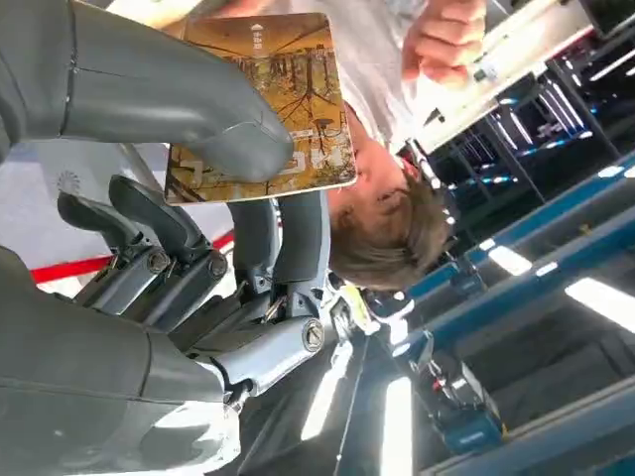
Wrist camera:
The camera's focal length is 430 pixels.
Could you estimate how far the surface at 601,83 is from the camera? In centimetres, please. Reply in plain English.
From the lens, the surface at 601,83 is about 536.5 centimetres away.
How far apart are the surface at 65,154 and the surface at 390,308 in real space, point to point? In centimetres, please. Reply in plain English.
Measured in 3D, the distance from the surface at 65,154 to the surface at 390,308 is 161.9 centimetres.
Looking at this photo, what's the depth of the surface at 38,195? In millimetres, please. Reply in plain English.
Looking through the camera, the surface at 38,195 is about 2455 millimetres away.
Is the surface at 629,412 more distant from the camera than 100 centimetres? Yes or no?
yes
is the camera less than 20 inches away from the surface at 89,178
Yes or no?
no
